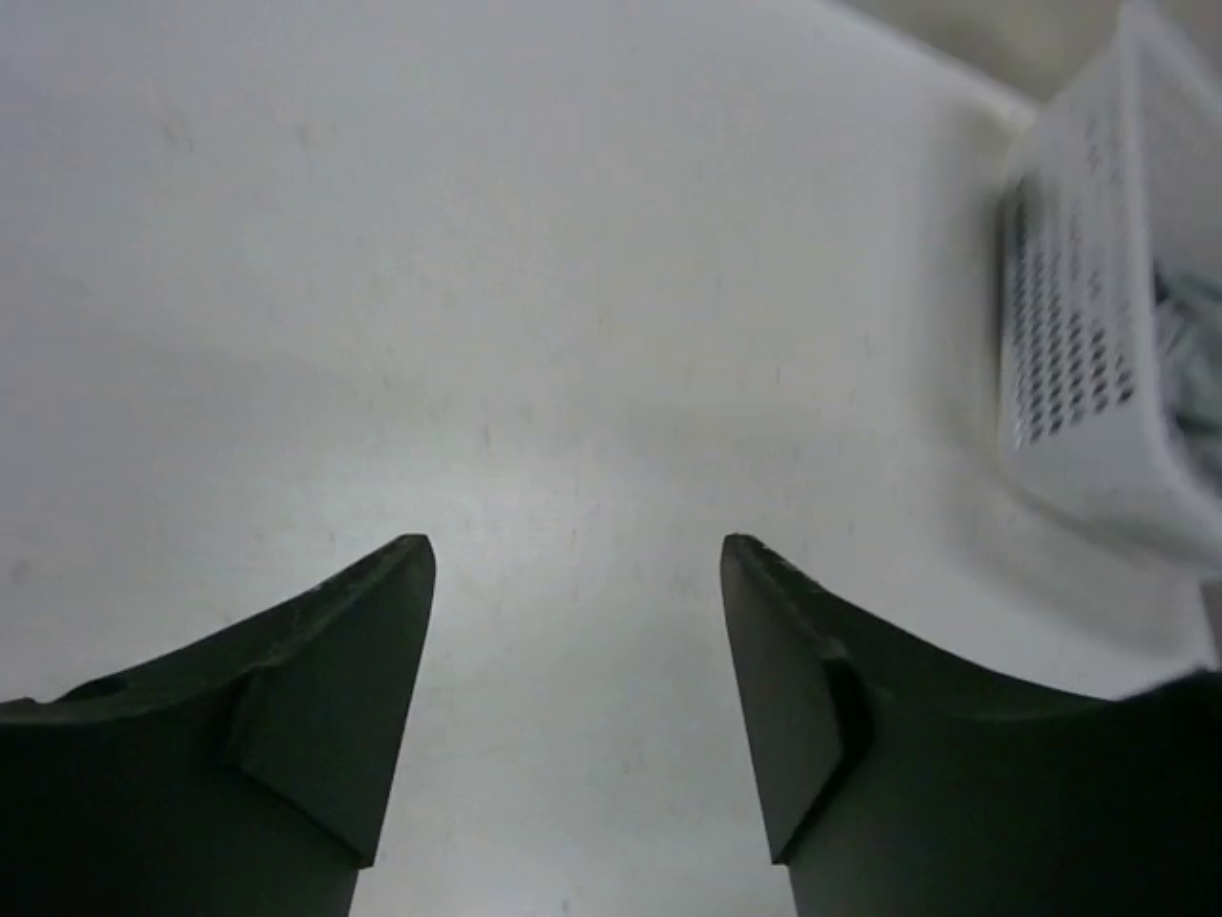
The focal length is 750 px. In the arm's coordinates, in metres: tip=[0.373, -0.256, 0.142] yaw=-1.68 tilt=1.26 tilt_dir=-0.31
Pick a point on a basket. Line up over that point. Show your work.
Basket: pixel (1114, 172)
Where the gripper would land: (391, 618)
Offset right in the image ≈ 0.360 m
Offset up in the image ≈ 0.260 m
Image right, in the arm's axes = (cos(yaw), sin(yaw)) = (cos(-1.68), sin(-1.68)) = (-0.109, -0.994)
Image up, in the arm's axes = (-sin(yaw), cos(yaw)) = (0.994, -0.109)
Move = offset right × image right + offset up × image up = 0.360 × (-0.109, -0.994) + 0.260 × (0.994, -0.109) = (0.219, -0.386) m
Target = tip + move = (0.373, -0.256) + (0.219, -0.386) = (0.592, -0.642) m
Length of the move = √(0.219² + (-0.386)²) = 0.444 m
Already lined up (within 0.02 m)? 0.444 ≥ 0.02, so no
